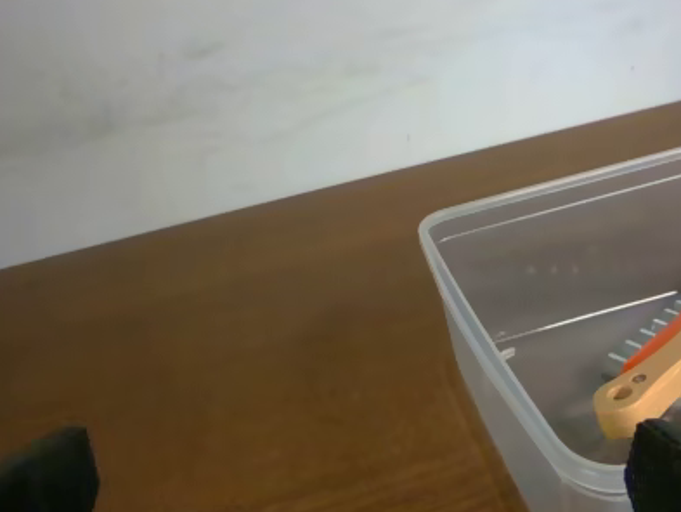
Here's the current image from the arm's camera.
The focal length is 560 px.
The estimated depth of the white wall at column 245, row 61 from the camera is 56.5 centimetres.
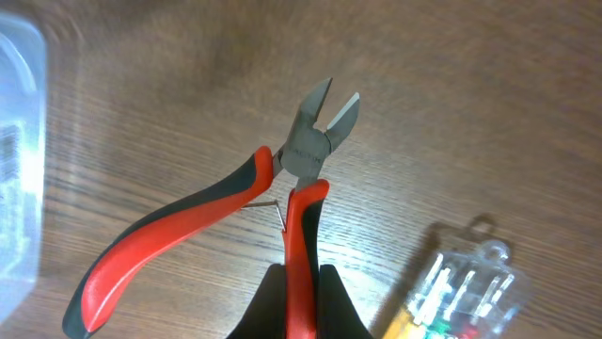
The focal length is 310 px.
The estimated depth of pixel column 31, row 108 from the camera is 16.3 centimetres.
